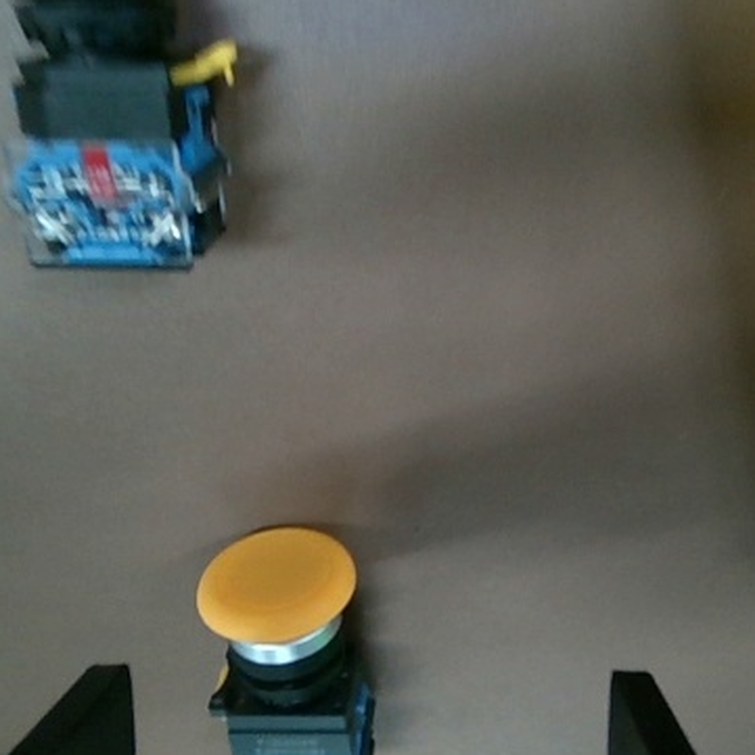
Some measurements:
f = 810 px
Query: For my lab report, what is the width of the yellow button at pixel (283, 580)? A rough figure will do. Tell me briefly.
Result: 4 centimetres wide.
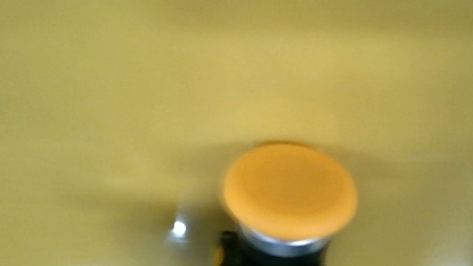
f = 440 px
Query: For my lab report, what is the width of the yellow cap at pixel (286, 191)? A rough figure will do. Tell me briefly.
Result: 4 centimetres wide.
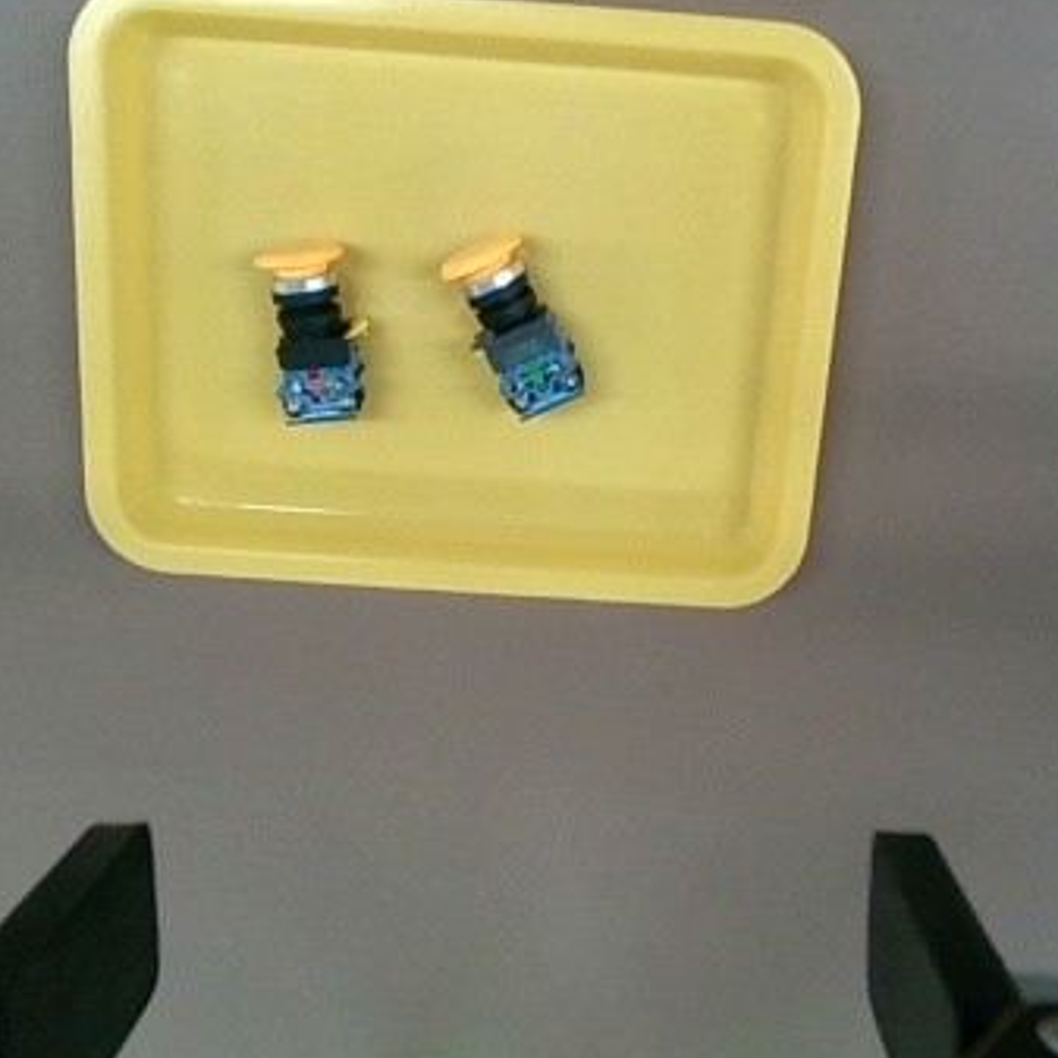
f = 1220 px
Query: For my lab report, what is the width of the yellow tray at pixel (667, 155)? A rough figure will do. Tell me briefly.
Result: 33 centimetres wide.
